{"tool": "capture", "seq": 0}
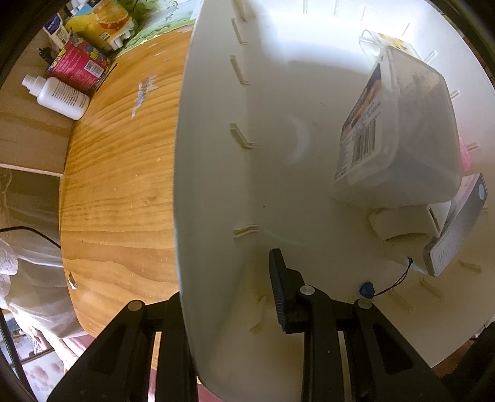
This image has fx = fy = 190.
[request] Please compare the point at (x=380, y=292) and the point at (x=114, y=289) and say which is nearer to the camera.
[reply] the point at (x=380, y=292)
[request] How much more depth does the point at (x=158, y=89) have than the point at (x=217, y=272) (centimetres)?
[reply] roughly 7.7 centimeters
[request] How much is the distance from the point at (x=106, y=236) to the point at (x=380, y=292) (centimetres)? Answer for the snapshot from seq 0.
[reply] roughly 26.2 centimeters
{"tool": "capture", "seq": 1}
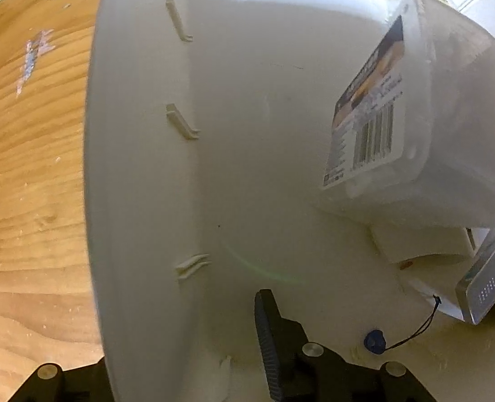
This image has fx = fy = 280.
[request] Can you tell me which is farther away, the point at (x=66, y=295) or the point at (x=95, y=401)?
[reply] the point at (x=66, y=295)
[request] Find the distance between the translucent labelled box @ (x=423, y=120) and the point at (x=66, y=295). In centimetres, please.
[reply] roughly 16.9 centimeters
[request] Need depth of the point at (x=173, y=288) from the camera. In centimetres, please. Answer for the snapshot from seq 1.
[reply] roughly 8.5 centimeters
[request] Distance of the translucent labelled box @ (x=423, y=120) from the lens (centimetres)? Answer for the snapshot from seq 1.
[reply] roughly 4.5 centimeters
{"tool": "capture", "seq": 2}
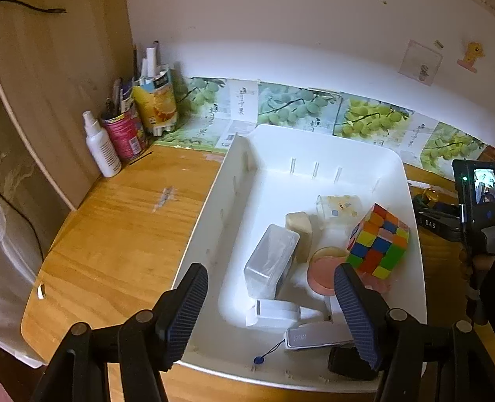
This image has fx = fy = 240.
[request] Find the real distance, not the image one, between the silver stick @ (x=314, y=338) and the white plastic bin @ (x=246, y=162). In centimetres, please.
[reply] roughly 28.0 centimeters
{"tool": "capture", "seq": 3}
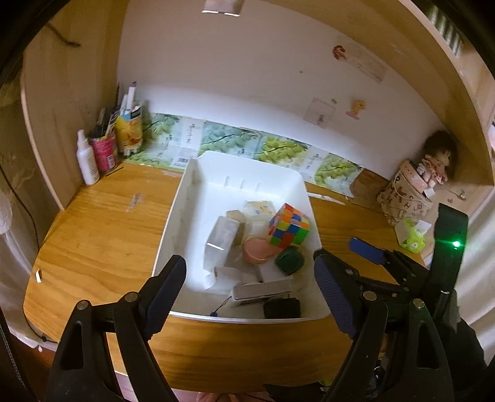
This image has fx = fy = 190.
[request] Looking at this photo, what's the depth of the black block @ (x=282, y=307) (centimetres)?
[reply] roughly 26.8 centimeters
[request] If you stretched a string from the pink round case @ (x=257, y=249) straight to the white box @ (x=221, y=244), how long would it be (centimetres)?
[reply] roughly 8.7 centimeters
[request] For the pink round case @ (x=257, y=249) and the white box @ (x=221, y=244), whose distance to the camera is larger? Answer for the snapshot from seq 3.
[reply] the pink round case
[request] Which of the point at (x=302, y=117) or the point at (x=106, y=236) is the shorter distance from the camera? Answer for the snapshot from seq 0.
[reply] the point at (x=302, y=117)
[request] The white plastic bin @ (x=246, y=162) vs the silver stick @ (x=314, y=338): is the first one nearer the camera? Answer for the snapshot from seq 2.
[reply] no
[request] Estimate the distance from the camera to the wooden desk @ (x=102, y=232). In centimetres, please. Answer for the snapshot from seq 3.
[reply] roughly 28.2 centimeters
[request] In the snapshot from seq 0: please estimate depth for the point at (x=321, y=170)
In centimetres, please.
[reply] roughly 12.7 centimeters
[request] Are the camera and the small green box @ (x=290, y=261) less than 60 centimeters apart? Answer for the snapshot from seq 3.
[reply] yes
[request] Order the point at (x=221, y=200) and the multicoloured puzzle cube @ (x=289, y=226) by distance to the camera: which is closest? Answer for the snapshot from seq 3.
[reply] the multicoloured puzzle cube @ (x=289, y=226)
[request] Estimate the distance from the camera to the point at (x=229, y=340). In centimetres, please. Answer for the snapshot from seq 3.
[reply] roughly 23.8 centimeters
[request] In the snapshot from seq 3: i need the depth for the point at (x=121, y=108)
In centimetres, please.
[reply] roughly 34.0 centimeters
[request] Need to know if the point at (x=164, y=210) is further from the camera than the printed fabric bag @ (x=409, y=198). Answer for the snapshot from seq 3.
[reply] no
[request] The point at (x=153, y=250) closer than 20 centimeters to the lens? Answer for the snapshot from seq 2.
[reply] no
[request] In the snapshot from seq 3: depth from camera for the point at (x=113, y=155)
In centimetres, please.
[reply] roughly 36.8 centimeters
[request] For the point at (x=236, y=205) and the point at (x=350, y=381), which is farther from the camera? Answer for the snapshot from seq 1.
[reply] the point at (x=236, y=205)
